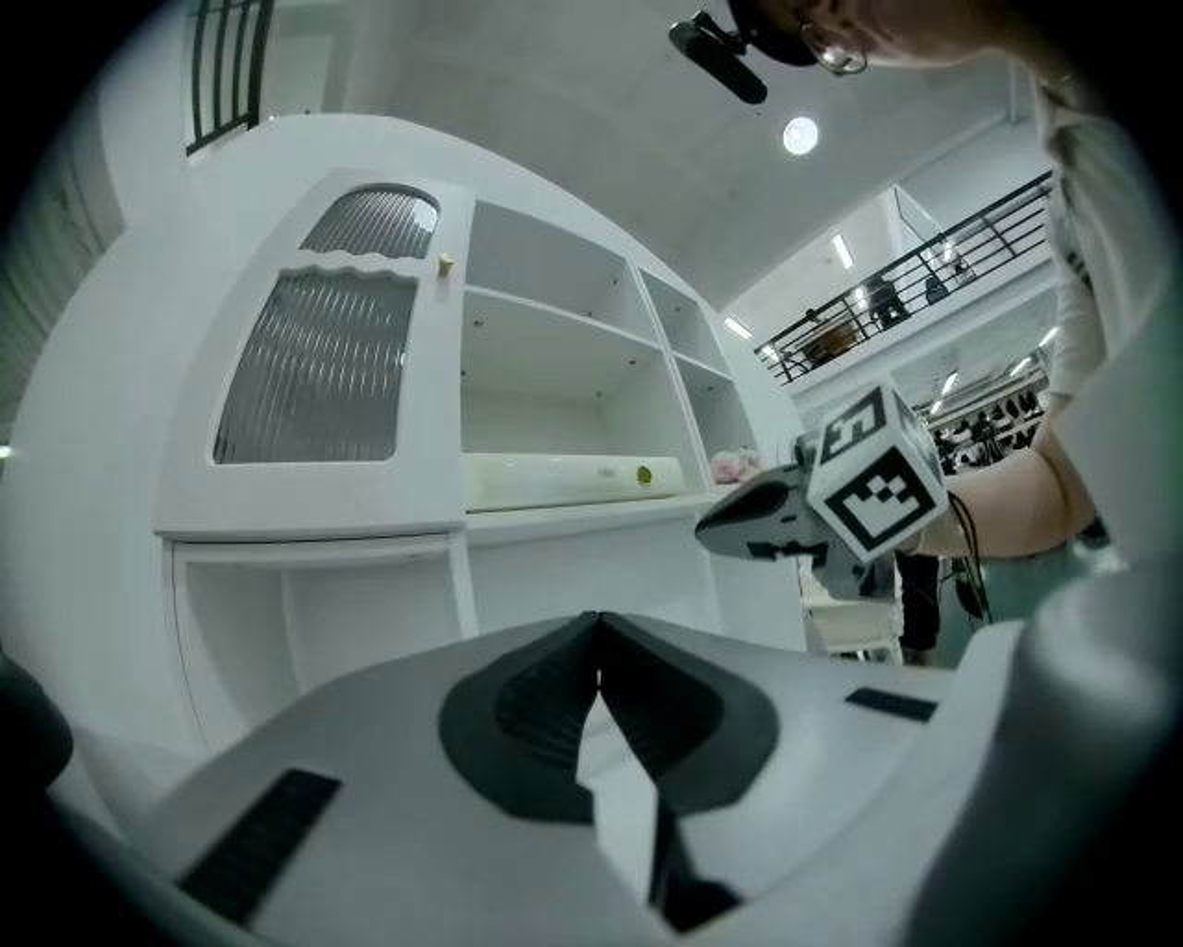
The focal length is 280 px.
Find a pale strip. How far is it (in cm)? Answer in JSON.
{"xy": [557, 483], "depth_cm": 30.1}
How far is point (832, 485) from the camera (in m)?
0.132
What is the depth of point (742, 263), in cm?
367.4
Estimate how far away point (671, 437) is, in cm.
51.4
